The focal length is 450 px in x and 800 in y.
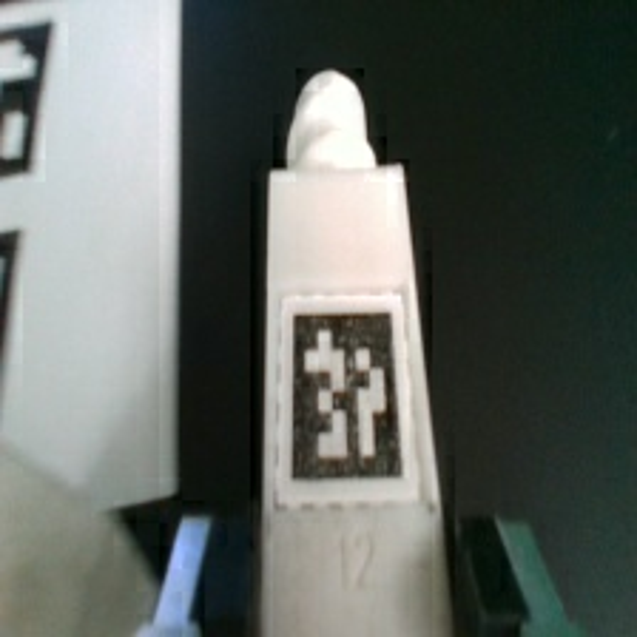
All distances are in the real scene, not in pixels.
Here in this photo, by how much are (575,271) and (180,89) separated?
0.446ft

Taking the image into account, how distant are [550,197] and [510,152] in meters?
0.015

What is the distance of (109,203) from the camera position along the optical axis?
146 millimetres

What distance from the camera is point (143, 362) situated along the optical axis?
0.127 meters

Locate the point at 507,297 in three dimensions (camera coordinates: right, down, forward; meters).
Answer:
(0.054, -0.003, 0.133)

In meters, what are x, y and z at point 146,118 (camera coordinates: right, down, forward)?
(-0.062, -0.039, 0.158)

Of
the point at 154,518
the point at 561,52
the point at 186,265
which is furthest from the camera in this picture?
the point at 561,52

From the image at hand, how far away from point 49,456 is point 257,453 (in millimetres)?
55

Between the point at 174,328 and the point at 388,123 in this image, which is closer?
the point at 174,328

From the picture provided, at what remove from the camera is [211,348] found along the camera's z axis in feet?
0.422

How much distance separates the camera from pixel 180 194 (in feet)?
0.482

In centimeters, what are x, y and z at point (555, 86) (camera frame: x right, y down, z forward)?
(8.3, -4.5, 16.0)

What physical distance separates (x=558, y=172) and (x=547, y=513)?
0.223ft

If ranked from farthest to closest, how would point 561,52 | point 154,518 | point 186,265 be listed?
point 561,52
point 186,265
point 154,518

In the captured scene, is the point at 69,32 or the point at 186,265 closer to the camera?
the point at 186,265

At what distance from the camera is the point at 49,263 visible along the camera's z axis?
13.8cm

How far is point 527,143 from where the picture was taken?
0.152 m

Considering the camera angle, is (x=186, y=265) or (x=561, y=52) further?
(x=561, y=52)

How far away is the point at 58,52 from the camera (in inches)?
6.68

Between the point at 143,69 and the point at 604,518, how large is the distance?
167mm

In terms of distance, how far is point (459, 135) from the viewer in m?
0.154

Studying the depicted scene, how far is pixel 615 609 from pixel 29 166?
0.610ft

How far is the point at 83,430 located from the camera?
121mm
